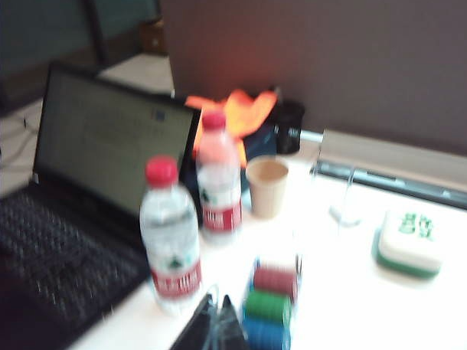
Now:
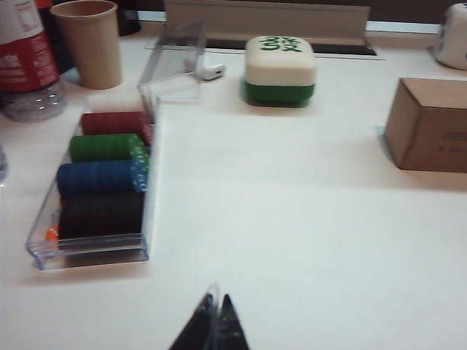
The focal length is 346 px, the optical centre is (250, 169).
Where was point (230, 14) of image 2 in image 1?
[379, 151]
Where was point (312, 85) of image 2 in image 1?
[439, 271]
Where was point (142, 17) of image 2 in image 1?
[303, 137]
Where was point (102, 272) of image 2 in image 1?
out of view
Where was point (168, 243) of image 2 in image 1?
out of view
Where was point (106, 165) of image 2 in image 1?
[268, 331]
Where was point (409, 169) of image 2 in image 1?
out of view
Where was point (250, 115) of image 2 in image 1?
[377, 281]
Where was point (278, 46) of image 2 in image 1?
[414, 229]
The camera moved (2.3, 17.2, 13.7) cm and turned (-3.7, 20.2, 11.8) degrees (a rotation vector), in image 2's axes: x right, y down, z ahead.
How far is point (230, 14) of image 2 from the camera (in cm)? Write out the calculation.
Same point in image 1: (379, 151)
Lens distortion: small
Corrected for the turn = (379, 151) rotated by (3.7, -20.2, -11.8) degrees = (245, 118)
Shift in y = 118 - 14 = 104 px
Pixels from centre = 118 - 169 = -51 px
Depth = (focal length * move down - pixels from centre * move ahead) / shift = (346 * 17.2 - (-51) * 13.7) / 104 = (5951.2 - (-698.7)) / 104 = 6649.9 / 104 = 63.9 cm
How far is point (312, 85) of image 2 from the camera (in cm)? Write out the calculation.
Same point in image 1: (439, 271)
Lens distortion: small
Corrected for the turn = (439, 271) rotated by (3.7, -20.2, -11.8) degrees = (313, 213)
Shift in y = 213 - 85 = 128 px
Pixels from centre = 213 - 169 = 44 px
Depth = (focal length * move down - pixels from centre * move ahead) / shift = (346 * 17.2 - 44 * 13.7) / 128 = (5951.2 - 602.8) / 128 = 5348.4 / 128 = 41.8 cm
